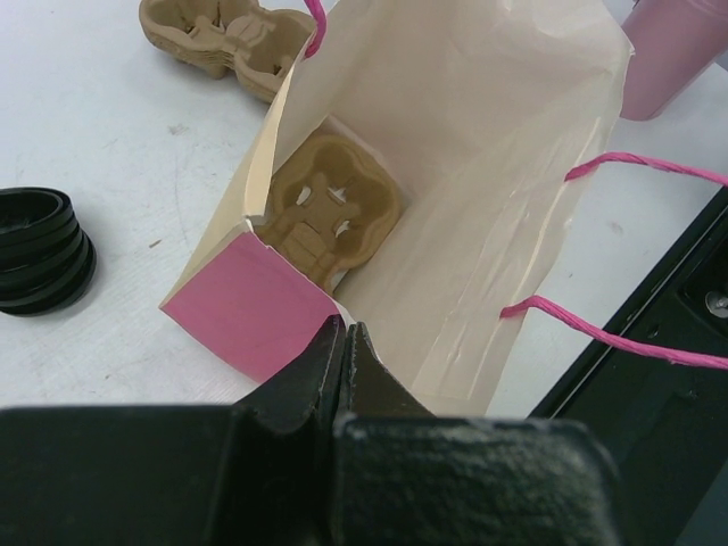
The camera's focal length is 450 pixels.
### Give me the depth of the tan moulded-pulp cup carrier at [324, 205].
40.1 cm.

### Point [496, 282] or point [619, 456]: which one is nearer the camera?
Point [496, 282].

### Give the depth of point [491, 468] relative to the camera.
3.1 cm.

